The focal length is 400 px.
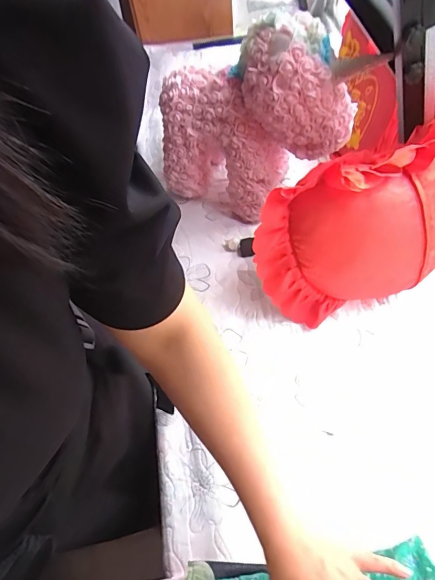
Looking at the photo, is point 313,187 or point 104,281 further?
point 313,187

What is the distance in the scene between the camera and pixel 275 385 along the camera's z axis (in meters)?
0.65

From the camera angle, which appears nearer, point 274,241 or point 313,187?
point 313,187

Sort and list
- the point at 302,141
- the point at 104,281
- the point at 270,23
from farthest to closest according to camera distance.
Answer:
the point at 302,141 > the point at 270,23 > the point at 104,281

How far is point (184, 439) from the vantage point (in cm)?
62.8

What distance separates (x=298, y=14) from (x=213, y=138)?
0.23m

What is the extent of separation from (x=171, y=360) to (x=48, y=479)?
143 mm

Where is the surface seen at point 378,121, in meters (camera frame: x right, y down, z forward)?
(0.302, -0.315, 0.755)

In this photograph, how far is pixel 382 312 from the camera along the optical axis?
706 millimetres

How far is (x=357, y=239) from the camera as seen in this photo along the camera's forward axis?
573 mm

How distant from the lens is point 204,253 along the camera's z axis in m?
0.80

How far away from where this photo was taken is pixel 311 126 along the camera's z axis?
2.134 feet

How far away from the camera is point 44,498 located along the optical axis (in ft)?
1.14

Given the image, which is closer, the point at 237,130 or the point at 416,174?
the point at 416,174

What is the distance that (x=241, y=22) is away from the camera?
1.20m

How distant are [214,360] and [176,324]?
0.04 meters

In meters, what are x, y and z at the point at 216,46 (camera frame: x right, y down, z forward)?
(-0.001, -0.698, 1.186)

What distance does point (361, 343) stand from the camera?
0.68 meters

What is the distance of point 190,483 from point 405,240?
486 mm

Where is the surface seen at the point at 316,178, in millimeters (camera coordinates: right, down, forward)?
(140, -157, 566)

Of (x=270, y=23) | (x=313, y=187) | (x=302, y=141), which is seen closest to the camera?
(x=313, y=187)

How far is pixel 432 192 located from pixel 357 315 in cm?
24.0

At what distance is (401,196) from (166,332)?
0.42 m
